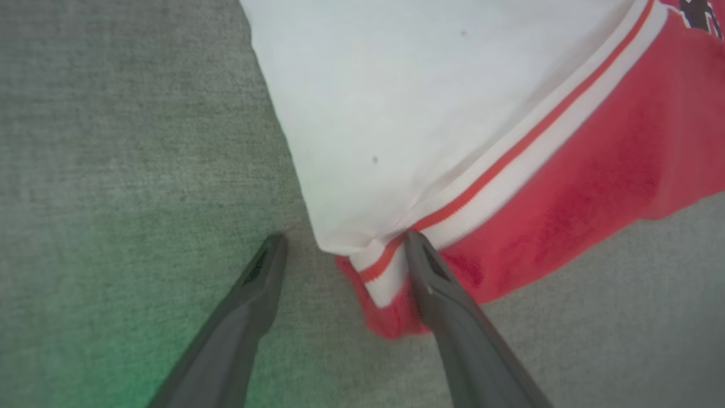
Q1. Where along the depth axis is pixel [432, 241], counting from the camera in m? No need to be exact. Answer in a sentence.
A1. It's roughly 0.10 m from the lens.

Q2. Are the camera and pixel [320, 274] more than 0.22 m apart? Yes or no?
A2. no

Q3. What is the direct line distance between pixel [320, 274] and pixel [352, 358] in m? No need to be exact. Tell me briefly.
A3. Roughly 0.03 m.

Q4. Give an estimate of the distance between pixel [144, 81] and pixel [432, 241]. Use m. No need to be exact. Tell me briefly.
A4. Roughly 0.10 m.

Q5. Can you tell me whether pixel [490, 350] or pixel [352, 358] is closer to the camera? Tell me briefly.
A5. Should be pixel [490, 350].

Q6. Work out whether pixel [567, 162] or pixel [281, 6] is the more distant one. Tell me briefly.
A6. pixel [567, 162]

